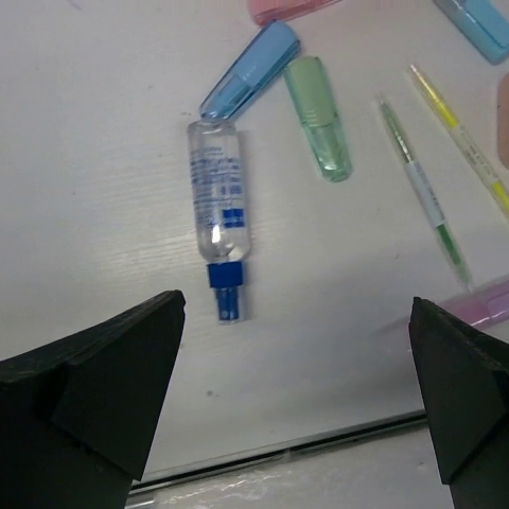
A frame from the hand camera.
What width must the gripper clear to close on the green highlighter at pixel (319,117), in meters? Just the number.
0.026
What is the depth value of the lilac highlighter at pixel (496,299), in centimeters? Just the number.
28.5
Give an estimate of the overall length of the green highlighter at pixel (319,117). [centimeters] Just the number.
8.6
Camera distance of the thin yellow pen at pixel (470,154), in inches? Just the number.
11.5
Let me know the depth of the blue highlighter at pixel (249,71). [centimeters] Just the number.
27.5
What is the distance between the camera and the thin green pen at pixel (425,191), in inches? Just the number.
11.5
